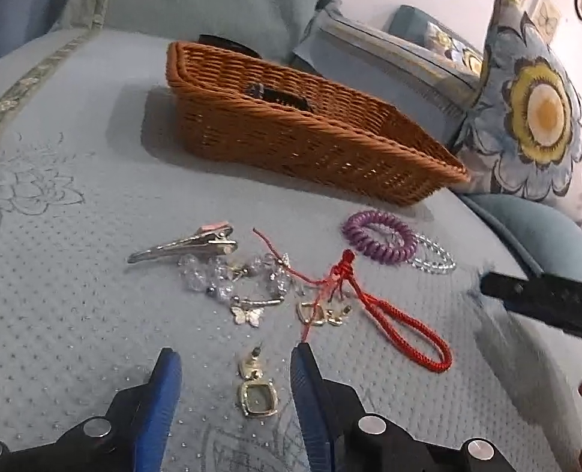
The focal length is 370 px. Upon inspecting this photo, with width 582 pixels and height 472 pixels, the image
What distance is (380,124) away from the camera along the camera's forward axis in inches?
17.98

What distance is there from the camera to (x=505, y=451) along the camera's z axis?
157mm

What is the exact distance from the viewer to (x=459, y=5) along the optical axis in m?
1.379

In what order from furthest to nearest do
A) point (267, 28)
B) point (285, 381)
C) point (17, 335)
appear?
point (267, 28)
point (285, 381)
point (17, 335)

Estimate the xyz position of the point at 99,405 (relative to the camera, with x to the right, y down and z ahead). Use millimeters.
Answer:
(-65, 58, 105)

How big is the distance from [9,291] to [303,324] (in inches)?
5.41

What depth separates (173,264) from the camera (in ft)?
0.569

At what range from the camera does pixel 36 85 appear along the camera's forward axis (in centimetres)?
30.9

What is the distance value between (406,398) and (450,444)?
0.115ft

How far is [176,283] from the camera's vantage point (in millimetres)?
166

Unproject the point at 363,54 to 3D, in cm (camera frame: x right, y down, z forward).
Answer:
(20.0, -47.0, 86.4)

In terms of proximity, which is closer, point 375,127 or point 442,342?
point 442,342

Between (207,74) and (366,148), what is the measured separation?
205 millimetres

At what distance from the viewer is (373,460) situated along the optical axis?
0.066 m

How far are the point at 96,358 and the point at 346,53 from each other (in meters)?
1.001

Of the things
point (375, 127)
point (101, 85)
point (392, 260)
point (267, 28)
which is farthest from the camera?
point (267, 28)

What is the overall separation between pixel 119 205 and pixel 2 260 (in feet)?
0.252

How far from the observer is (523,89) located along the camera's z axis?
1.584 feet

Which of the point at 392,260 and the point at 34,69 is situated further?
the point at 34,69

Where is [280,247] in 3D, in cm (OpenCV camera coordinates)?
(-0.6, 0.7, 22.0)

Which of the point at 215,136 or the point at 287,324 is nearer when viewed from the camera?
the point at 287,324

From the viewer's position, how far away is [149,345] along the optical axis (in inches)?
5.23

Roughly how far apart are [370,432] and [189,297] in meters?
0.112
